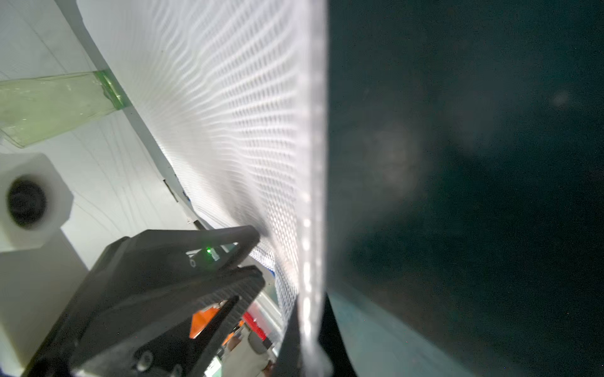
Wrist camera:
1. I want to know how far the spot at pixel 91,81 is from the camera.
Roughly 35.4 cm.
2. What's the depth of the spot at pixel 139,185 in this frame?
Roughly 56.5 cm.
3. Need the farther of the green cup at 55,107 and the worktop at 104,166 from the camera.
The worktop.
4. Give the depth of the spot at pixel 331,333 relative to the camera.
Roughly 6.7 cm.
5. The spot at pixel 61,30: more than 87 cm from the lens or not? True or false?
False.
